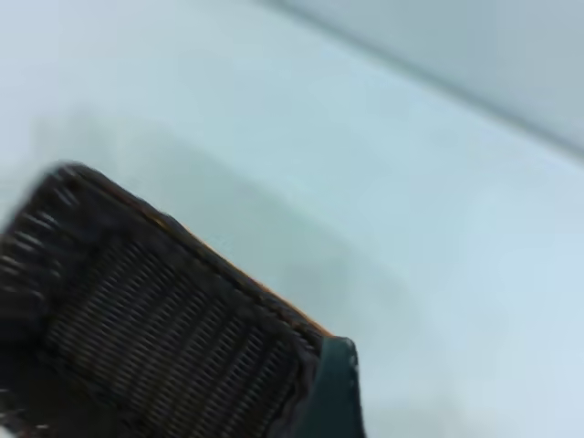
### What's the depth to the spot at (68, 115)?
68.6 cm

### What is the Euclidean distance between the spot at (179, 85) and the spot at (203, 22)?
9.5 cm

### From where this photo was taken, how far away is the spot at (280, 172)?
63.5 cm

### Is the spot at (203, 22) nearer to the point the photo was taken from than the spot at (245, 293)? Write 1 for yes and 0 for no.
0

### Report the depth value at the spot at (179, 85).
68.7 cm

### How far is the spot at (245, 293) from the spot at (280, 172)?
22.5 cm

